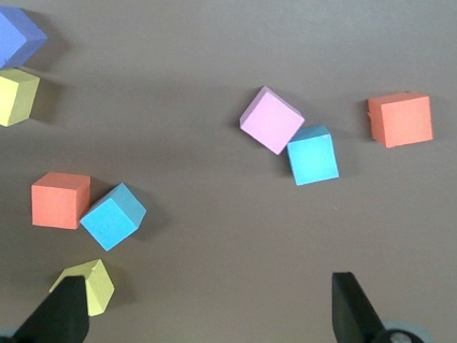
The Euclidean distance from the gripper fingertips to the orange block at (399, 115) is forty-four centimetres.
